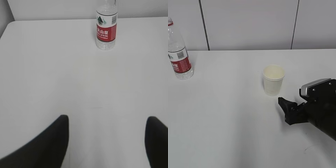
How far left/right must the TCP travel to sit in line with the bottle @ 106,28?

3 mm to the left

